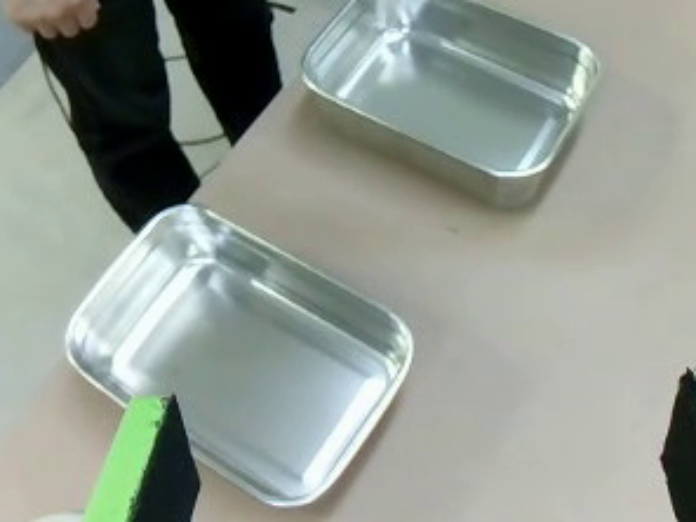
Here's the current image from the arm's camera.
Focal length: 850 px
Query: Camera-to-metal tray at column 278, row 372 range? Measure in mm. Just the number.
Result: 511
